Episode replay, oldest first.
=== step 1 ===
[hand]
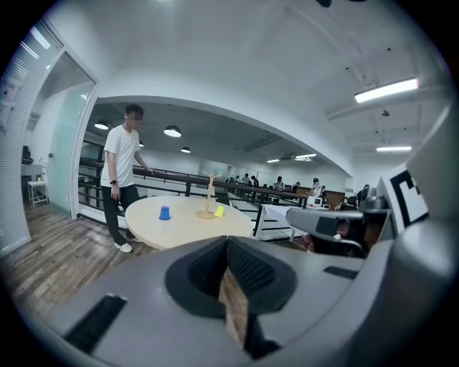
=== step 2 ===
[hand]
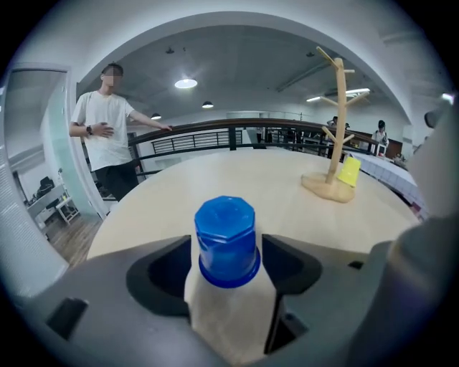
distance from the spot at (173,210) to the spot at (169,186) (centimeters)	12.9
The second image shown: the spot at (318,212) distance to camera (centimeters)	17.6
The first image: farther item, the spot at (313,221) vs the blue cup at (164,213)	blue cup at (164,213)
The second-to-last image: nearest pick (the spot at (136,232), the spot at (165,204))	spot at (136,232)
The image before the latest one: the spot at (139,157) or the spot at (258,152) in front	spot at (139,157)
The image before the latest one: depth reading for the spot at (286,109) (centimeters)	184.7
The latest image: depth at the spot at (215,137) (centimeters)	604.9
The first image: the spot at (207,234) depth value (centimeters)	56.8
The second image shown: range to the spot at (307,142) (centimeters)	342.8
